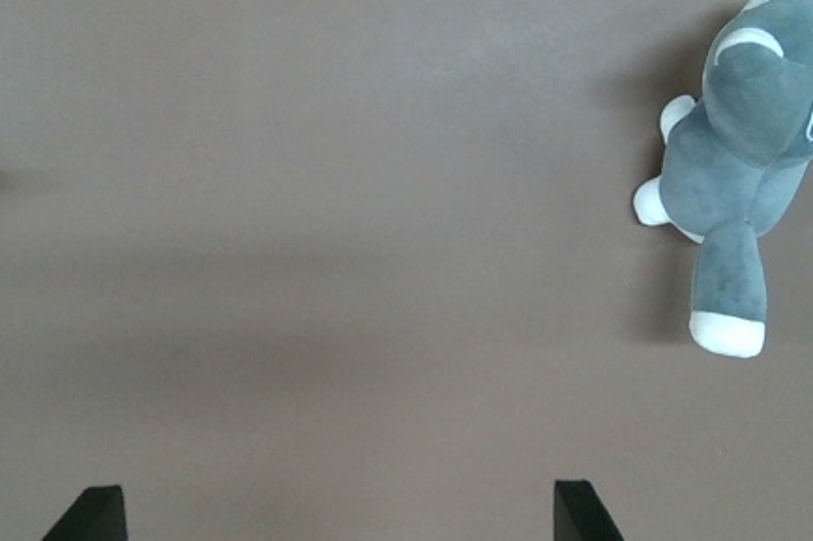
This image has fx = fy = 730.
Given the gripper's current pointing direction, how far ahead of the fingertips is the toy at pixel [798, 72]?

31.3 cm.

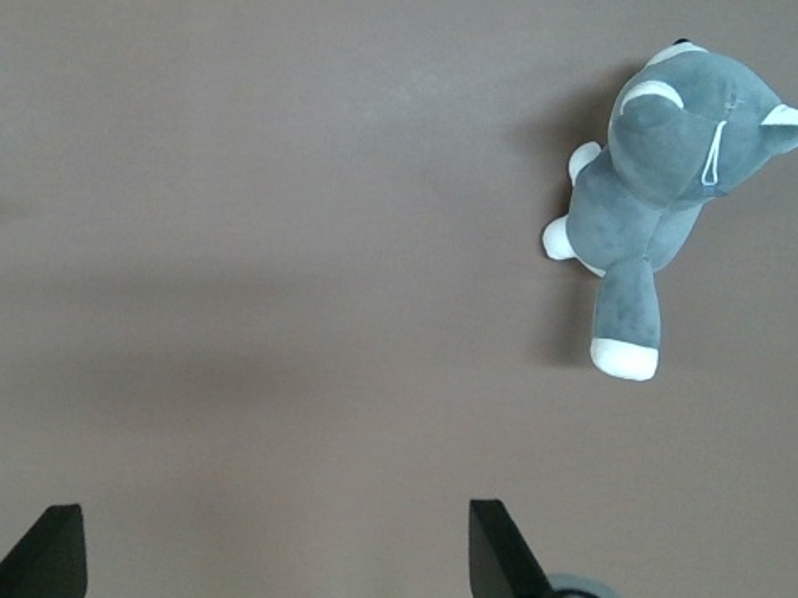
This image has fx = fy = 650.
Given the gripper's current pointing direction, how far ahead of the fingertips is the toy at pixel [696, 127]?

30.9 cm.

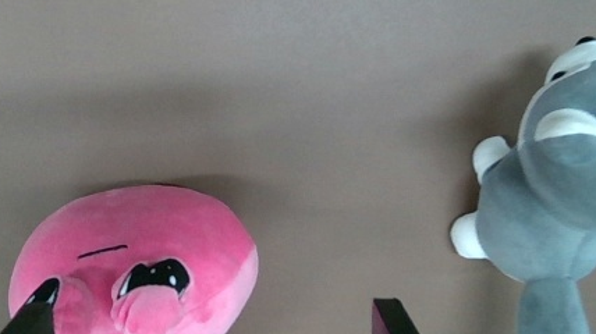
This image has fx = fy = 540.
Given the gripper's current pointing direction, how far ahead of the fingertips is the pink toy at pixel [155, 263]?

16.4 cm.

